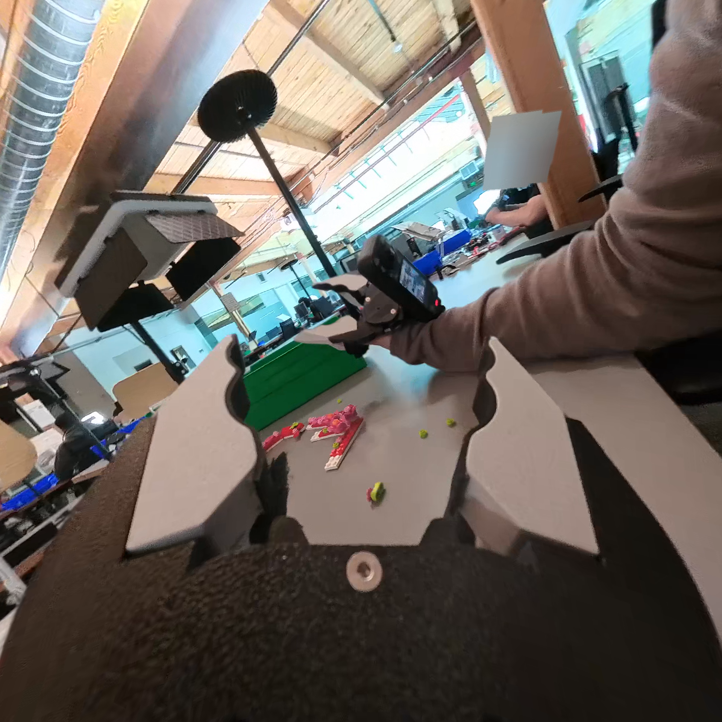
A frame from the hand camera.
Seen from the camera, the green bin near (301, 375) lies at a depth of 55.9 centimetres.
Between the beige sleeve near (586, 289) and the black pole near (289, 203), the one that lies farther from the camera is the black pole.
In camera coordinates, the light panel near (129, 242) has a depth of 45.8 centimetres.
